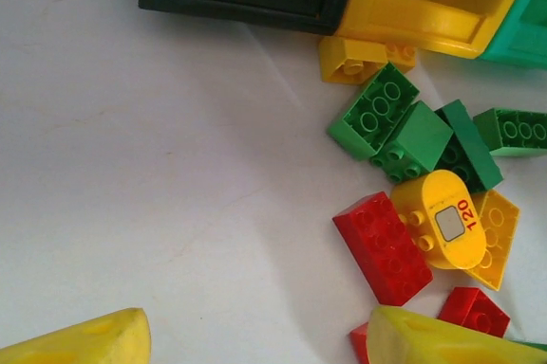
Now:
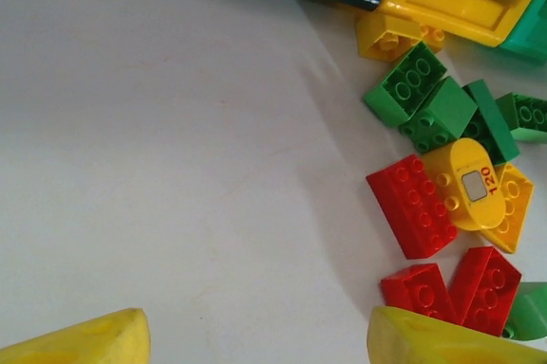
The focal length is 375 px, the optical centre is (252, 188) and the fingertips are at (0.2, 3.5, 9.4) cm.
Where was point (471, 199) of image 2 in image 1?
[446, 239]
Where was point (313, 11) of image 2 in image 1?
[269, 37]
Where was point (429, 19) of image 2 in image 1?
[396, 37]
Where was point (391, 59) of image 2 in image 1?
[359, 81]
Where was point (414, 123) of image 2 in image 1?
[383, 156]
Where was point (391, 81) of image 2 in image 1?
[357, 110]
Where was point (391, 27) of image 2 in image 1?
[352, 54]
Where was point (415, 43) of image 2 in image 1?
[382, 65]
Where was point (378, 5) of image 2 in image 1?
[336, 29]
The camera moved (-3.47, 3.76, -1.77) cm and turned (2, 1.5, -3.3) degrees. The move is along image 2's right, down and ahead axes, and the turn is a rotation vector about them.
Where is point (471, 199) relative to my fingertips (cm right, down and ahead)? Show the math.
Same point in image 1: (446, 239)
Lens distortion: small
Corrected for the turn = (446, 239) rotated by (-2, -1.5, 3.3) degrees = (431, 262)
Shift in y = 262 - 199 = 63 px
Pixels from centre = 262 - 188 = 74 px
Depth = (focal length × move down - pixels from centre × move ahead) / shift = (375 × 3.76 - 74 × (-1.77)) / 63 = (1410 - (-130.98)) / 63 = 1540.98 / 63 = 24.5 cm
Right of the camera ≈ 14.5 cm
Down from the camera ≈ 0.8 cm
Offset = (right, down, depth) - fingertips = (14.5, 0.8, 24.5) - (0.2, 3.5, 9.4) = (14.3, -2.7, 15.1) cm
Would the fingertips close on that exact spot? no
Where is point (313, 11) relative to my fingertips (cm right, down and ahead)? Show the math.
Same point in image 1: (269, 37)
Lens distortion: small
Corrected for the turn = (269, 37) rotated by (-2, -1.5, 3.3) degrees = (267, 53)
Shift in x = 267 - 313 = -46 px
Pixels from centre = 267 - 252 = 15 px
Depth = (focal length × move right - pixels from centre × move ahead) / shift = (375 × (-3.47) - 15 × (-1.77)) / (-46) = (-1301.25 - (-26.55)) / (-46) = -1274.7 / (-46) = 27.7 cm
Right of the camera = (x - centre x) × depth / focal length = (313 - 252) × 27.7 / 375 = 4.5 cm
Down from the camera = (y - centre y) × depth / focal length = (11 - 188) × 27.7 / 375 = -13.1 cm
Offset = (right, down, depth) - fingertips = (4.5, -13.1, 27.7) - (0.2, 3.5, 9.4) = (4.3, -16.6, 18.3) cm
Would the fingertips close on that exact spot? no
